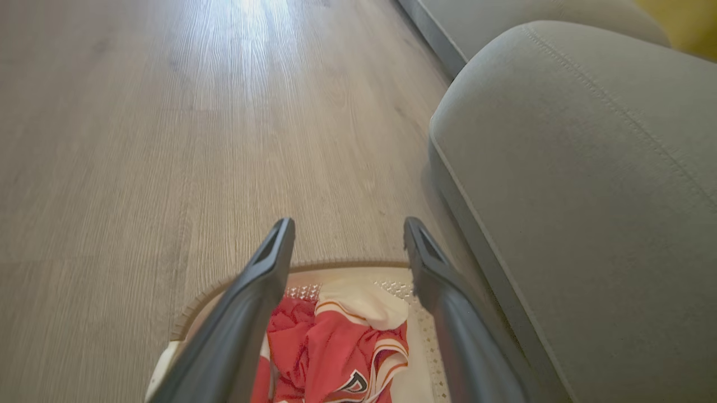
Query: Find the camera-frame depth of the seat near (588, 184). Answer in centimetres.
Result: 28.7
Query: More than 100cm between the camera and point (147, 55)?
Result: no
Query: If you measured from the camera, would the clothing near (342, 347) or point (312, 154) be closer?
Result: clothing near (342, 347)
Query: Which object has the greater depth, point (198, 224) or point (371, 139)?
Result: point (371, 139)
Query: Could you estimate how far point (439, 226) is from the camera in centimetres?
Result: 55.1
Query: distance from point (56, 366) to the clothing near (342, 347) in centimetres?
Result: 34.2
